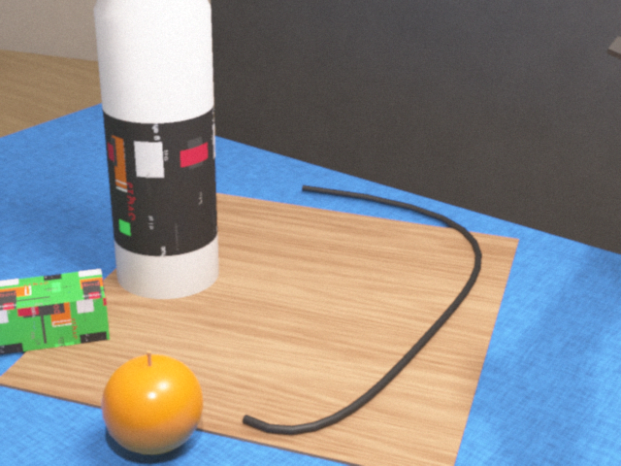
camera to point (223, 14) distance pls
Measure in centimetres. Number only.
137
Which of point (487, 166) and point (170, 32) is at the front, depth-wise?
point (170, 32)
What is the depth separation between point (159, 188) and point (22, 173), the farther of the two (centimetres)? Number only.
28
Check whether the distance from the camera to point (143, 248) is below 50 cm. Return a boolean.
False
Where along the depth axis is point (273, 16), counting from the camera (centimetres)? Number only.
131
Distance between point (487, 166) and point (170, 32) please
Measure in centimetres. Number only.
60
